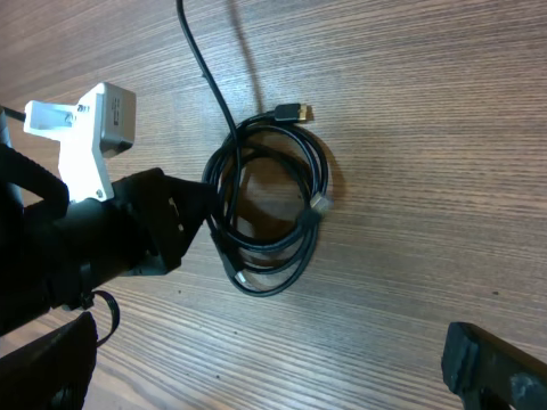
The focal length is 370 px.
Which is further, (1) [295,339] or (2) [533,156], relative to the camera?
(1) [295,339]

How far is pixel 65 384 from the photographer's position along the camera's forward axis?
8.2 cm

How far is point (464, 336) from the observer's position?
8.9 centimetres

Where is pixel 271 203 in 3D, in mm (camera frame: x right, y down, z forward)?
(-1, -1, 323)

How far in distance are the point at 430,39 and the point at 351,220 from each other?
138 mm

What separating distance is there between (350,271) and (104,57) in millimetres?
355

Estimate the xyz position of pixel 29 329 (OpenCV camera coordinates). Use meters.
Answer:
(-0.382, 0.195, 0.575)

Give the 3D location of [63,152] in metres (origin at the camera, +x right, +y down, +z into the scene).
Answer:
(-0.143, -0.036, 0.251)

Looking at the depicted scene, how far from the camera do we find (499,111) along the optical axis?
231 mm

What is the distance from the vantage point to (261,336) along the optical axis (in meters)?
0.346

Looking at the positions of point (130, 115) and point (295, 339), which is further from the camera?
point (295, 339)

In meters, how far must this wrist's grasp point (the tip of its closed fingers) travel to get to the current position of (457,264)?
0.203

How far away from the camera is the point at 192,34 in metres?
0.346

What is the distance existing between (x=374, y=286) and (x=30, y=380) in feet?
0.821

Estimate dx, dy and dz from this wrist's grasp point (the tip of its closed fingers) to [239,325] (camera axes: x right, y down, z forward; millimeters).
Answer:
(-33, 81, 262)

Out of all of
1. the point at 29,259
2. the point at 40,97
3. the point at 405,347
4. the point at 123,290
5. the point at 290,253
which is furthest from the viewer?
the point at 40,97

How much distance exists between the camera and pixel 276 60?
1.004 ft

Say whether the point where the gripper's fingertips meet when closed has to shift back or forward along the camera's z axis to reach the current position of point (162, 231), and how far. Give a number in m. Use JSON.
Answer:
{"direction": "forward", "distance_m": 0.138}

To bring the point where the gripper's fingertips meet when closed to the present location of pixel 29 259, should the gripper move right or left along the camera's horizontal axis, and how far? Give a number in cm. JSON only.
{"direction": "left", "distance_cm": 12.8}

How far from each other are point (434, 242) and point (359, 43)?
0.154 meters

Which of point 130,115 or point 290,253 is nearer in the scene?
point 130,115

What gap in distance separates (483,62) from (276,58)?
15.4 cm

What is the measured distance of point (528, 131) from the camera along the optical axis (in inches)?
8.84

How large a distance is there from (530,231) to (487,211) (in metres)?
0.027

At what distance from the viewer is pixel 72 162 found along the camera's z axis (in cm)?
24.6

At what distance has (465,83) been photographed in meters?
0.239

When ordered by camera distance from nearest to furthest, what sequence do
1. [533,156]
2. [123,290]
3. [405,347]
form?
[533,156] → [405,347] → [123,290]
